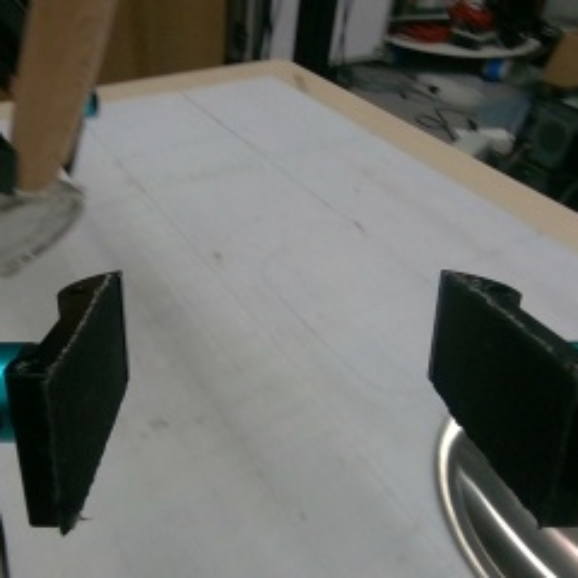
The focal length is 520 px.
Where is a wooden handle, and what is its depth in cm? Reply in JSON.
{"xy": [75, 46], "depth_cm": 13.8}
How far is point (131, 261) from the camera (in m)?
0.370
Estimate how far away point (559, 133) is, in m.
1.412
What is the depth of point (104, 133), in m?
0.523
